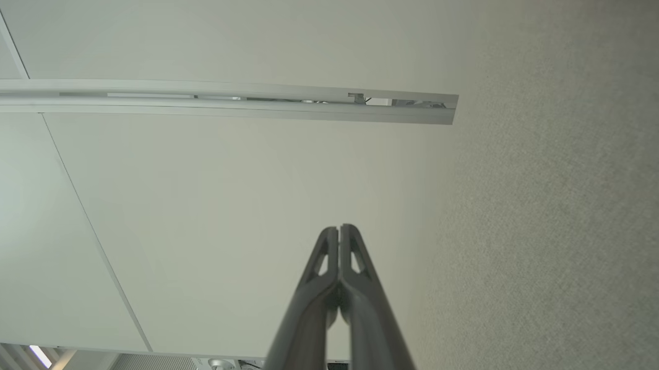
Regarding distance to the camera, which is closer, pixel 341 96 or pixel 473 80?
pixel 473 80

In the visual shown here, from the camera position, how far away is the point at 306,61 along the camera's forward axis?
0.710 meters

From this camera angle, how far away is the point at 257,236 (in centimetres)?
93.7

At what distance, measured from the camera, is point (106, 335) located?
119.4 cm

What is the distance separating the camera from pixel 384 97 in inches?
28.88

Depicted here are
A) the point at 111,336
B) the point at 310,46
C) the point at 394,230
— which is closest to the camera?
the point at 310,46

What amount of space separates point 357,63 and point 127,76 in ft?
1.816

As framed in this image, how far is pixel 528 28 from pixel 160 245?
1.065 metres

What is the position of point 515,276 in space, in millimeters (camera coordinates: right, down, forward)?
(146, 72, 230)

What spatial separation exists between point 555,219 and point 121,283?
1.288 m

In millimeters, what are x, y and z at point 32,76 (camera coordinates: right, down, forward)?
(-748, -273, 774)

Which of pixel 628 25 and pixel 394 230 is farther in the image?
pixel 394 230

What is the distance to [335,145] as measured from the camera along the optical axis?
31.06 inches

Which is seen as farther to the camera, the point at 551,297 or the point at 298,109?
the point at 298,109

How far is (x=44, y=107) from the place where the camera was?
0.800 metres

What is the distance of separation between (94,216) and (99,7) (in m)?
0.590

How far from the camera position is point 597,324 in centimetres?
15.6

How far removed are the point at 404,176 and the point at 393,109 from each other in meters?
0.180

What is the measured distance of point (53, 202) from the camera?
0.921 metres

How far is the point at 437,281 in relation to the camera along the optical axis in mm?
406

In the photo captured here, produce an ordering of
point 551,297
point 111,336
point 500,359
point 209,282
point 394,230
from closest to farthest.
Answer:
point 551,297, point 500,359, point 394,230, point 209,282, point 111,336

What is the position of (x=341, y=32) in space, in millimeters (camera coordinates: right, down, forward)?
(26, -327, 677)

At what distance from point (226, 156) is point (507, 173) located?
2.344 ft
